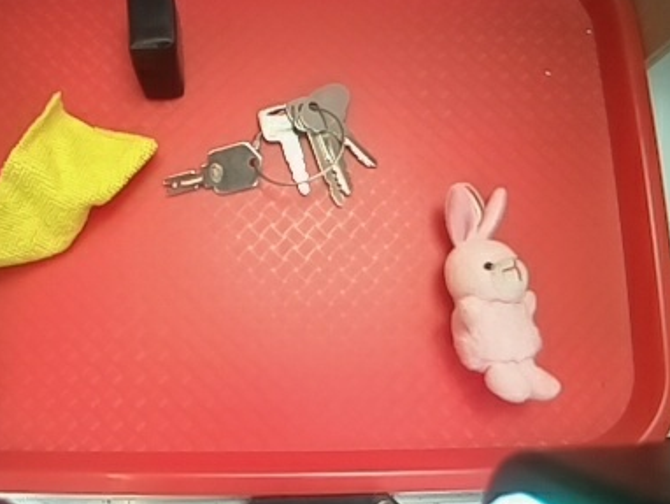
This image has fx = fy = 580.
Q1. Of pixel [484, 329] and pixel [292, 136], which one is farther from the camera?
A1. Pixel [292, 136].

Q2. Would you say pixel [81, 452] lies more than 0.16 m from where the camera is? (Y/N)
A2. Y.

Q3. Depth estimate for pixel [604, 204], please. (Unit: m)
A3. Around 0.325 m.

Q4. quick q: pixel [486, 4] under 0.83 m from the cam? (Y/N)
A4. Y.

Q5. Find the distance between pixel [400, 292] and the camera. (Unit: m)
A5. Around 0.302 m.

